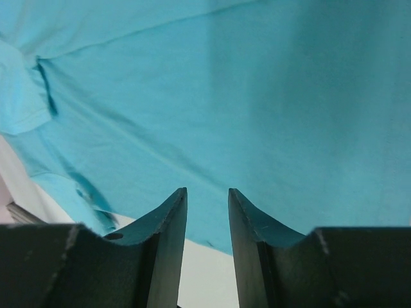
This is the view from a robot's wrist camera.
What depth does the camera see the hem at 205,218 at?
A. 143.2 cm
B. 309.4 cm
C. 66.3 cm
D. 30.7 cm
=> D
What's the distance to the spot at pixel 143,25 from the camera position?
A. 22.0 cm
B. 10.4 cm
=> A
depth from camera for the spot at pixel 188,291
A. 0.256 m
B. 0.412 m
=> B
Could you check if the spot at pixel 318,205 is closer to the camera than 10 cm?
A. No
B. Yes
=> A
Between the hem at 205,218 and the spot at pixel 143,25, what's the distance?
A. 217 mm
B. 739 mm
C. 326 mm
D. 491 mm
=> A
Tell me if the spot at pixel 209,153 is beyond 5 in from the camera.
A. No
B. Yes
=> B
